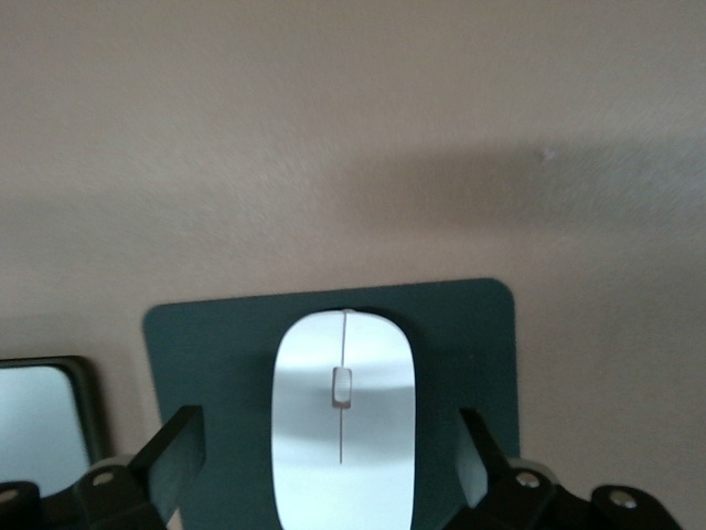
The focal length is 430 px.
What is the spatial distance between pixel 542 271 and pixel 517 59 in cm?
8.2

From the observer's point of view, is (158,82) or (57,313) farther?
(57,313)

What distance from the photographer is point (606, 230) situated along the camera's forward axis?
0.166 m

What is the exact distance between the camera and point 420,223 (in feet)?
0.569

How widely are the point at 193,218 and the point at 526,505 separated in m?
0.158

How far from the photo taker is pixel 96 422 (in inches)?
7.89

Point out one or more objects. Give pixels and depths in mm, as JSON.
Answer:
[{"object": "white mouse", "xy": [344, 420], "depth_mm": 166}, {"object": "glossy panel", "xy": [43, 425], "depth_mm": 194}]

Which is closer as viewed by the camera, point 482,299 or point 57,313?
point 482,299

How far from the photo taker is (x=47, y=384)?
191 mm

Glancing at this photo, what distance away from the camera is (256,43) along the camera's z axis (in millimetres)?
168

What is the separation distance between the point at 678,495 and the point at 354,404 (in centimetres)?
14.5

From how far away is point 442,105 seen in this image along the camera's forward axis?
0.541ft

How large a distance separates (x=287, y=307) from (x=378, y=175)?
0.223 ft

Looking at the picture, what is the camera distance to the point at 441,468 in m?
0.190

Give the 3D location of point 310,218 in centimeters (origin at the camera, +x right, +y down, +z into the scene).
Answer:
(-1.9, -2.1, 17.8)

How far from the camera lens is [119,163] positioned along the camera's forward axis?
0.598 ft

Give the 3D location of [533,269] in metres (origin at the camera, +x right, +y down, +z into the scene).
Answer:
(0.071, 0.000, 0.172)

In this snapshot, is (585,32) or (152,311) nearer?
(585,32)
